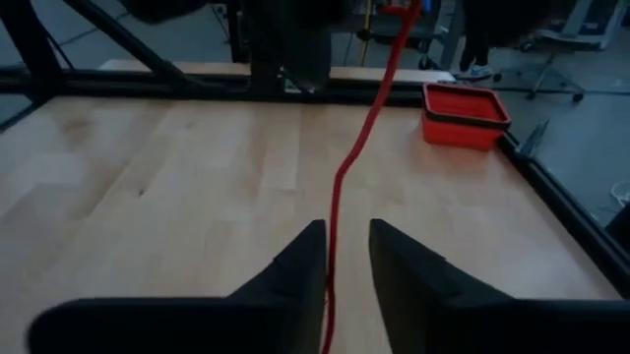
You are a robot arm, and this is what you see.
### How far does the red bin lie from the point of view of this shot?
43.1 centimeters

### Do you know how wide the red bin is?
11.5 centimeters

